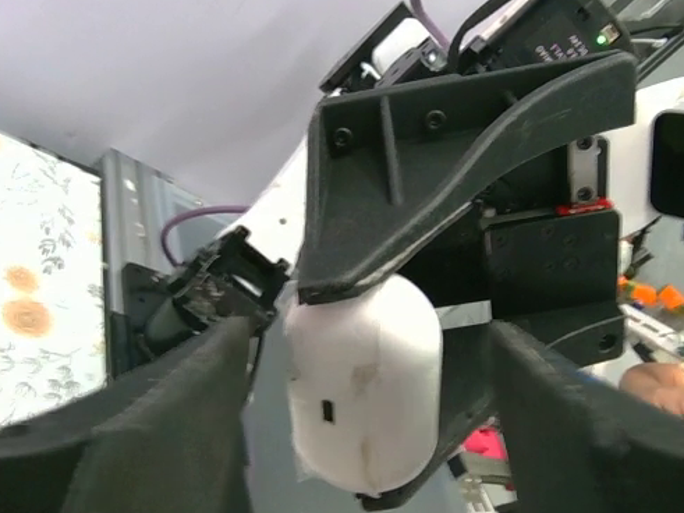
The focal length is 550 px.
Of the two, point (591,18) and point (432,430), which is closest to the camera?
Point (432,430) sits closer.
At what distance from the camera does point (679,305) appear?
202.4 centimetres from the camera.
How far off is point (70,301) from whoever took this picture?
Point (70,301) sits about 49.5 centimetres away.
Estimate how far from the lens point (165,29) is.
I'd estimate 60.1 centimetres.
Which sits closer to the camera, point (134,339) or point (426,66), in this frame?
Point (426,66).
